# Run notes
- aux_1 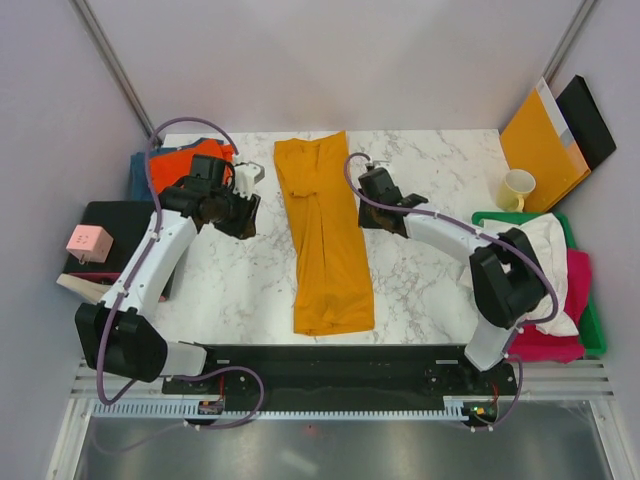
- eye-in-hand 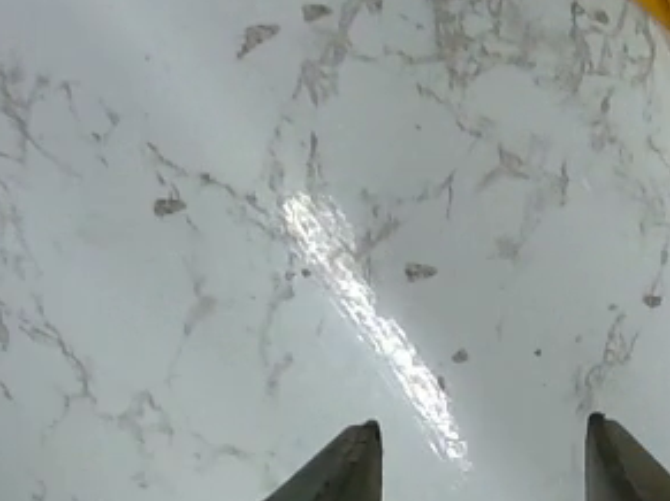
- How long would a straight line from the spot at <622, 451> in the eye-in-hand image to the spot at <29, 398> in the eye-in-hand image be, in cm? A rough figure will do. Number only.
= 26
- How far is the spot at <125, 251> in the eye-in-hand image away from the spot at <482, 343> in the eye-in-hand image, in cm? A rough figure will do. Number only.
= 12
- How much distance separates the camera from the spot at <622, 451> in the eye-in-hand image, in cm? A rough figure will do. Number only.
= 12
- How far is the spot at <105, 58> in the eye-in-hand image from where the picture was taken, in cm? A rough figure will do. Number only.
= 31
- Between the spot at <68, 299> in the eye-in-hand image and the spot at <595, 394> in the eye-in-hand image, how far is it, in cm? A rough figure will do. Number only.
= 18
